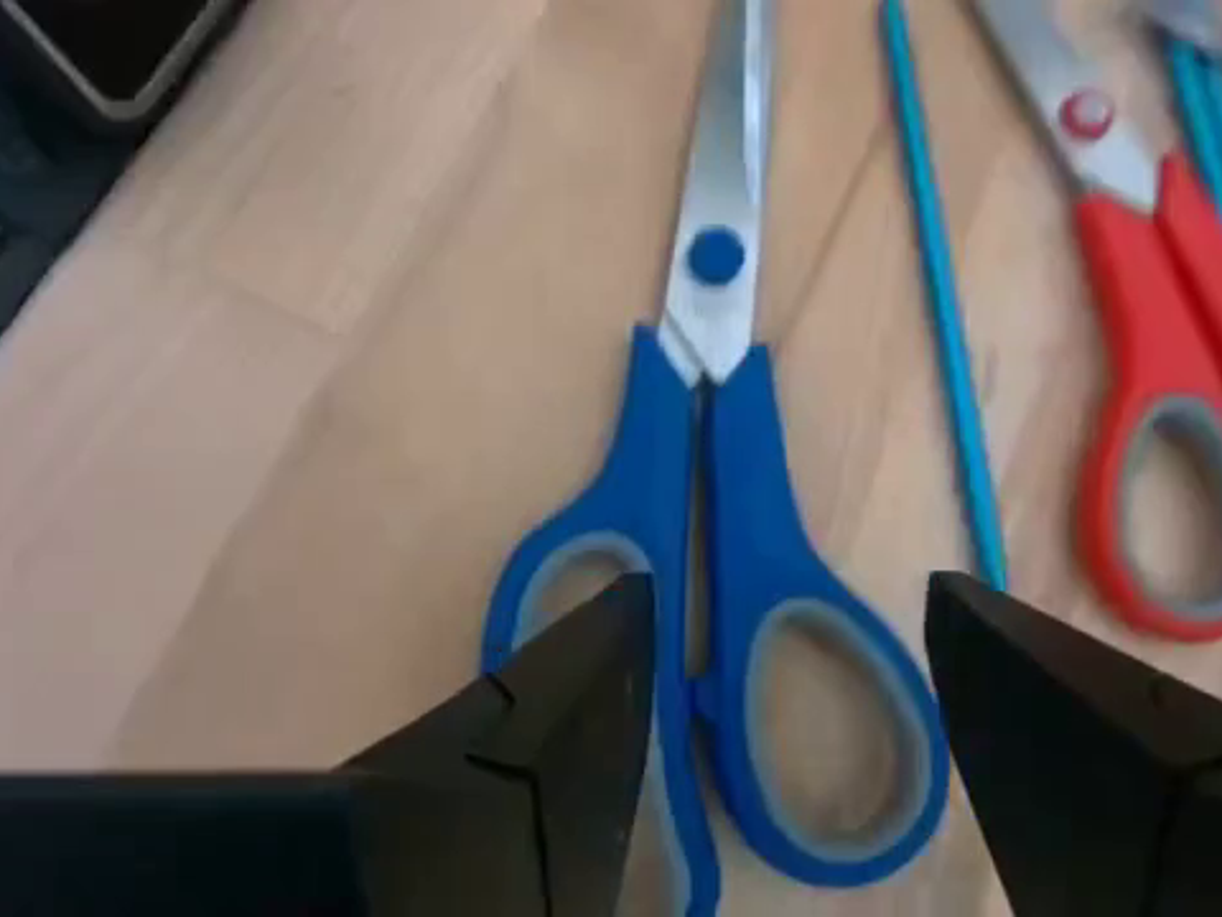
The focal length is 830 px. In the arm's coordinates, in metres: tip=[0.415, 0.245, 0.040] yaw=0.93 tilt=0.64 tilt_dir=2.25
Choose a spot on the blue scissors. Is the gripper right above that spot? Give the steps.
Blue scissors: pixel (711, 599)
Where the gripper would land: (750, 615)
Error right in the image ≈ -0.006 m
Error up in the image ≈ 0.003 m
Image right, in the arm's axes = (cos(yaw), sin(yaw)) = (cos(0.93), sin(0.93)) = (0.598, 0.802)
Image up, in the arm's axes = (-sin(yaw), cos(yaw)) = (-0.802, 0.598)
Move = error right × image right + error up × image up = -0.006 × (0.598, 0.802) + 0.003 × (-0.802, 0.598) = (-0.006, -0.003) m
New position = tip + move = (0.415, 0.245) + (-0.006, -0.003) = (0.409, 0.242) m
Length of the move = √((-0.006)² + (-0.003)²) = 0.007 m
Lined up (within 0.02 m)? 0.007 < 0.02, so yes
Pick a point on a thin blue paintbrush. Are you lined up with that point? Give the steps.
Thin blue paintbrush: pixel (940, 286)
Where the gripper would land: (750, 615)
Error right in the image ≈ 0.040 m
Error up in the image ≈ 0.063 m
Image right, in the arm's axes = (cos(yaw), sin(yaw)) = (cos(0.93), sin(0.93)) = (0.598, 0.802)
Image up, in the arm's axes = (-sin(yaw), cos(yaw)) = (-0.802, 0.598)
Move = error right × image right + error up × image up = 0.040 × (0.598, 0.802) + 0.063 × (-0.802, 0.598) = (-0.027, 0.070) m
New position = tip + move = (0.415, 0.245) + (-0.027, 0.070) = (0.388, 0.315) m
Length of the move = √((-0.027)² + 0.070²) = 0.075 m
Lined up (within 0.02 m)? 0.075 ≥ 0.02, so no
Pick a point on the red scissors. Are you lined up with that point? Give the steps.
Red scissors: pixel (1220, 345)
Where the gripper would land: (750, 615)
Error right in the image ≈ 0.096 m
Error up in the image ≈ 0.054 m
Image right, in the arm's axes = (cos(yaw), sin(yaw)) = (cos(0.93), sin(0.93)) = (0.598, 0.802)
Image up, in the arm's axes = (-sin(yaw), cos(yaw)) = (-0.802, 0.598)
Move = error right × image right + error up × image up = 0.096 × (0.598, 0.802) + 0.054 × (-0.802, 0.598) = (0.014, 0.109) m
New position = tip + move = (0.415, 0.245) + (0.014, 0.109) = (0.429, 0.354) m
Length of the move = √(0.014² + 0.109²) = 0.110 m
Lined up (within 0.02 m)? 0.110 ≥ 0.02, so no
